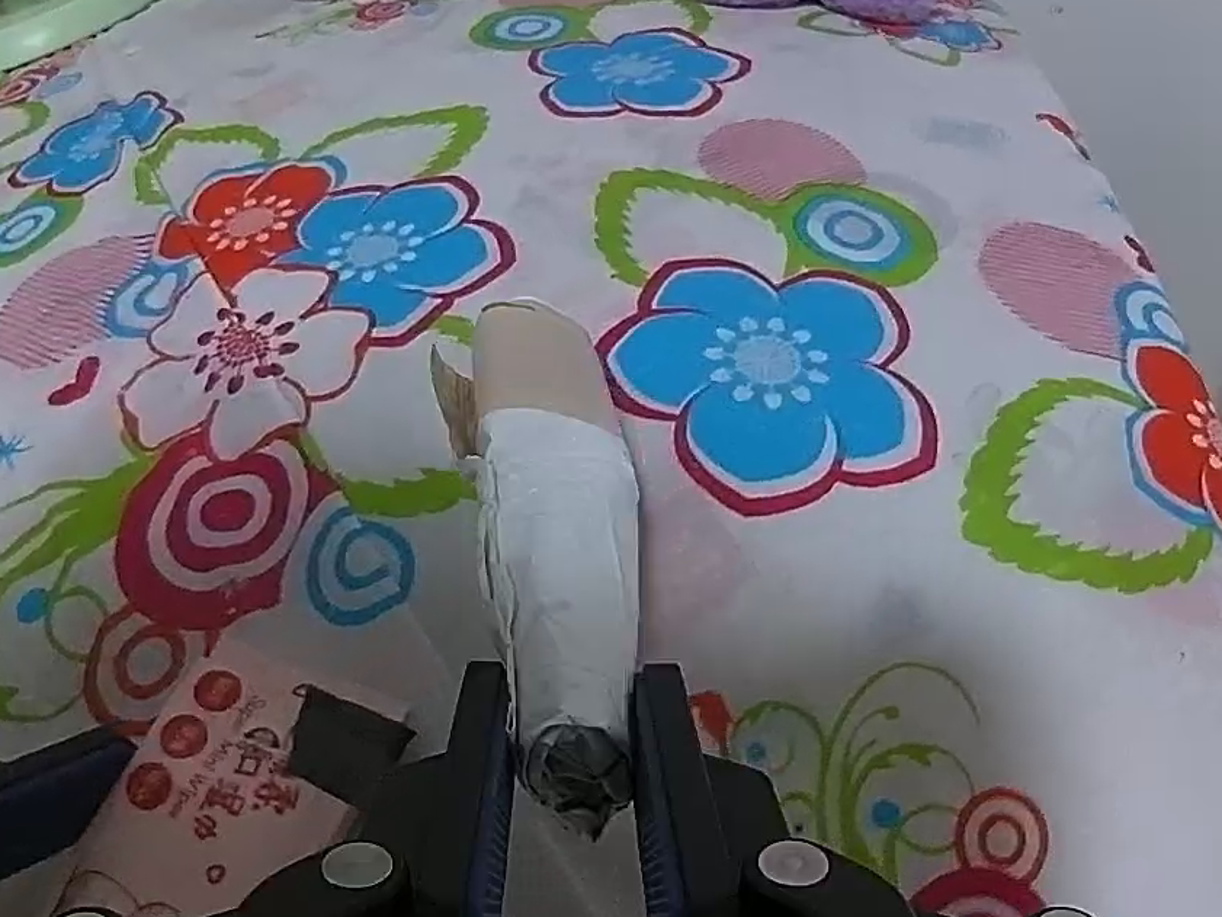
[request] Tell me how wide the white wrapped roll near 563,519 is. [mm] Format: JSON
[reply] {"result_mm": 23}
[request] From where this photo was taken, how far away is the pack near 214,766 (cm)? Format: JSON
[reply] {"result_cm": 13.5}
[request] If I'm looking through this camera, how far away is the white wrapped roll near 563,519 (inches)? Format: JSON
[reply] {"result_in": 5.1}
